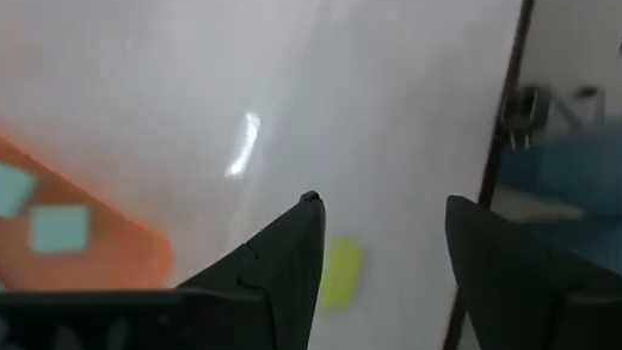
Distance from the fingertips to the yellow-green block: 28 cm.
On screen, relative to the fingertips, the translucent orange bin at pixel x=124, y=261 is lower.
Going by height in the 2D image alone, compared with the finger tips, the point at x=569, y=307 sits lower.
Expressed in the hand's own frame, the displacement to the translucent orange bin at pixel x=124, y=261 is 19 cm left, 13 cm down and 16 cm forward.
